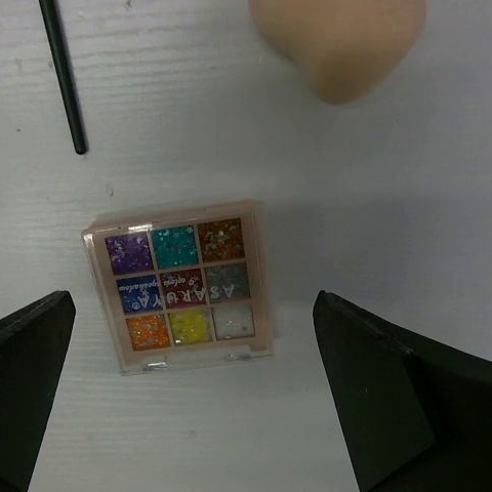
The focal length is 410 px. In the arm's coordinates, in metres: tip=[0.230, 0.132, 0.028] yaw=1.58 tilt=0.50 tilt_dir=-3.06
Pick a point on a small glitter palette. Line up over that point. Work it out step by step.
Small glitter palette: pixel (179, 288)
Going straight down, the gripper lands at: (194, 276)
Error right in the picture ≈ -0.006 m
Error up in the picture ≈ -0.006 m
Picture right, in the arm's axes = (cos(yaw), sin(yaw)) = (cos(1.58), sin(1.58)) = (-0.009, 1.000)
Picture up, in the arm's axes = (-sin(yaw), cos(yaw)) = (-1.000, -0.009)
Move = error right * picture right + error up * picture up = -0.006 * (-0.009, 1.000) + (-0.006) * (-1.000, -0.009) = (0.006, -0.006) m
New position = tip + move = (0.230, 0.132) + (0.006, -0.006) = (0.236, 0.126) m
Distance to move = sqrt(0.006^2 + (-0.006)^2) = 0.008 m
Lined up before moving (within 0.02 m)? 0.008 < 0.02, so yes
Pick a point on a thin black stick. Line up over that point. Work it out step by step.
Thin black stick: pixel (63, 77)
Going straight down, the gripper lands at: (194, 276)
Error right in the picture ≈ -0.047 m
Error up in the picture ≈ 0.078 m
Picture right, in the arm's axes = (cos(yaw), sin(yaw)) = (cos(1.58), sin(1.58)) = (-0.009, 1.000)
Picture up, in the arm's axes = (-sin(yaw), cos(yaw)) = (-1.000, -0.009)
Move = error right * picture right + error up * picture up = -0.047 * (-0.009, 1.000) + 0.078 * (-1.000, -0.009) = (-0.078, -0.048) m
New position = tip + move = (0.230, 0.132) + (-0.078, -0.048) = (0.152, 0.084) m
Distance to move = sqrt((-0.078)^2 + (-0.048)^2) = 0.092 m
Lined up before moving (within 0.02 m)? 0.092 >= 0.02, so no
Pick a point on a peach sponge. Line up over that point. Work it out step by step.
Peach sponge: pixel (338, 42)
Going straight down, the gripper lands at: (194, 276)
Error right in the picture ≈ 0.044 m
Error up in the picture ≈ 0.085 m
Picture right, in the arm's axes = (cos(yaw), sin(yaw)) = (cos(1.58), sin(1.58)) = (-0.009, 1.000)
Picture up, in the arm's axes = (-sin(yaw), cos(yaw)) = (-1.000, -0.009)
Move = error right * picture right + error up * picture up = 0.044 * (-0.009, 1.000) + 0.085 * (-1.000, -0.009) = (-0.085, 0.043) m
New position = tip + move = (0.230, 0.132) + (-0.085, 0.043) = (0.145, 0.175) m
Distance to move = sqrt((-0.085)^2 + 0.043^2) = 0.095 m
Lined up before moving (within 0.02 m)? 0.095 >= 0.02, so no
